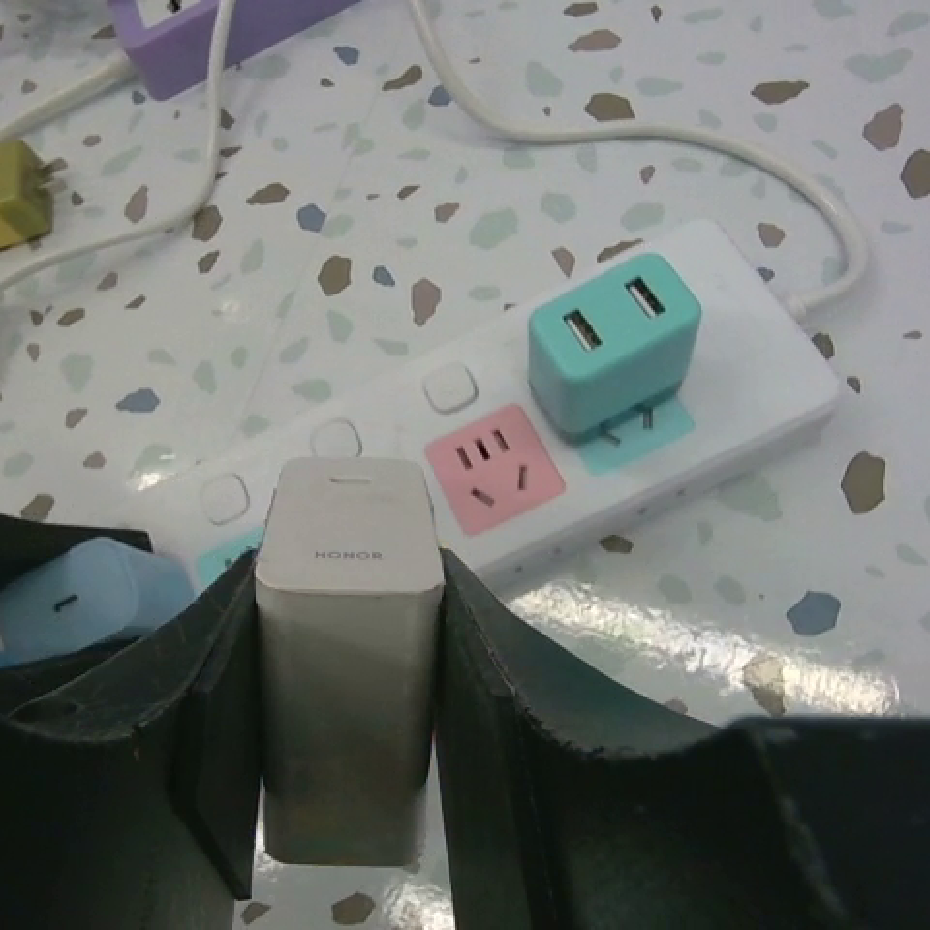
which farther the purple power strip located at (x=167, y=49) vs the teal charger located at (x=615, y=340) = purple power strip
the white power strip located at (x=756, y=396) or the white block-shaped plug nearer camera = white block-shaped plug
